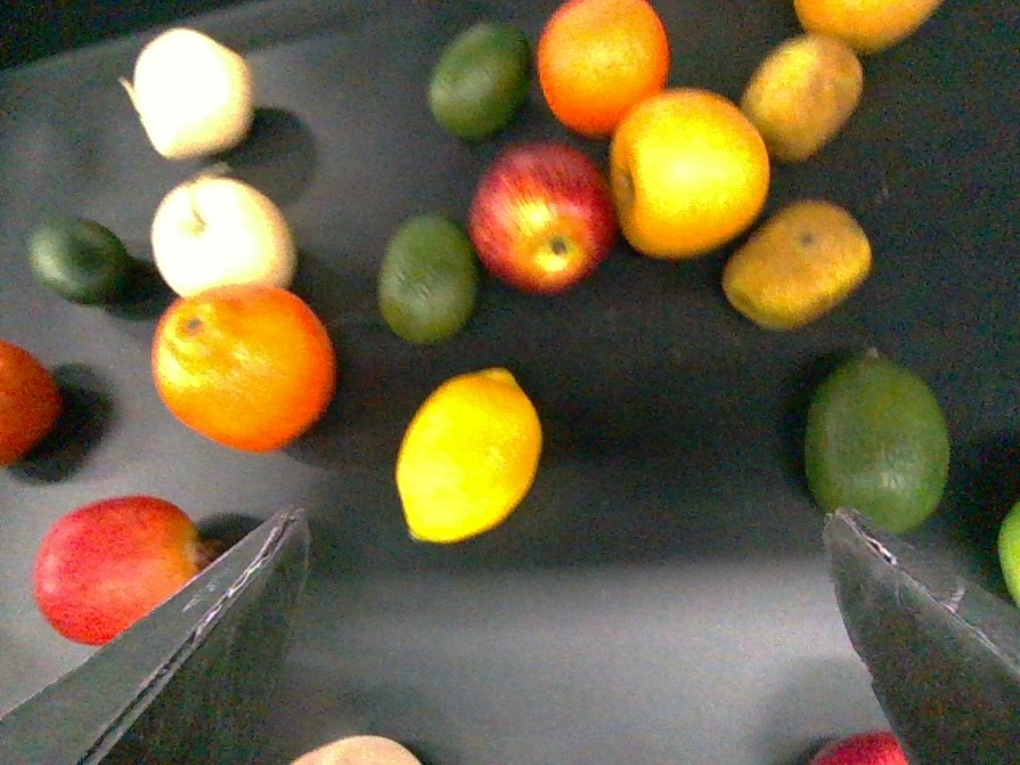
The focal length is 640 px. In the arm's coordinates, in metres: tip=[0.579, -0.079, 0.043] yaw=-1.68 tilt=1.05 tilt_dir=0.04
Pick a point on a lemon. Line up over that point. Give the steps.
Lemon: pixel (469, 453)
Where the gripper would land: (643, 672)
Error right in the image ~ -0.068 m
Error up in the image ~ 0.090 m
Image right, in the arm's axes = (cos(yaw), sin(yaw)) = (cos(-1.68), sin(-1.68)) = (-0.109, -0.994)
Image up, in the arm's axes = (-sin(yaw), cos(yaw)) = (0.994, -0.109)
Move = error right * image right + error up * image up = -0.068 * (-0.109, -0.994) + 0.090 * (0.994, -0.109) = (0.097, 0.058) m
New position = tip + move = (0.579, -0.079) + (0.097, 0.058) = (0.676, -0.021) m
Distance to move = sqrt(0.097**2 + 0.058**2) = 0.113 m
Lined up before the move (within 0.02 m)? 0.113 >= 0.02, so no
